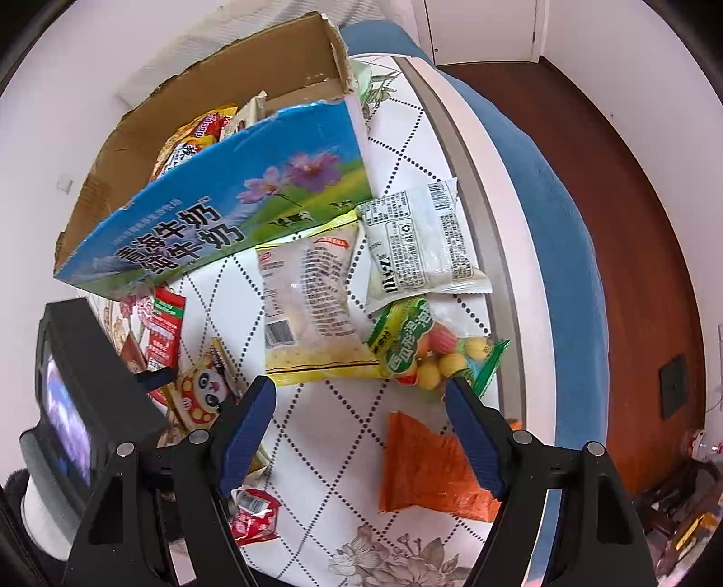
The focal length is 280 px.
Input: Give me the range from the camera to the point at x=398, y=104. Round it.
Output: It's roughly 24 centimetres from the lens.
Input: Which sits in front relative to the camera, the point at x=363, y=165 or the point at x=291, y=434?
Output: The point at x=363, y=165 sits closer.
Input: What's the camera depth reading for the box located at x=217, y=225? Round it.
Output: The camera is 19 centimetres from the box located at x=217, y=225.
